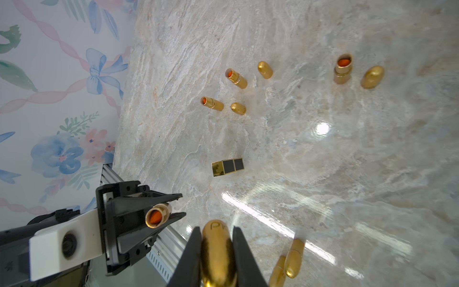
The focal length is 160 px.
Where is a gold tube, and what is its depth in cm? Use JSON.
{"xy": [219, 275], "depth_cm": 6.7}
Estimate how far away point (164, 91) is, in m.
0.467
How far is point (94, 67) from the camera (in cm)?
55.9
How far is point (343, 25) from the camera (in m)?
0.238
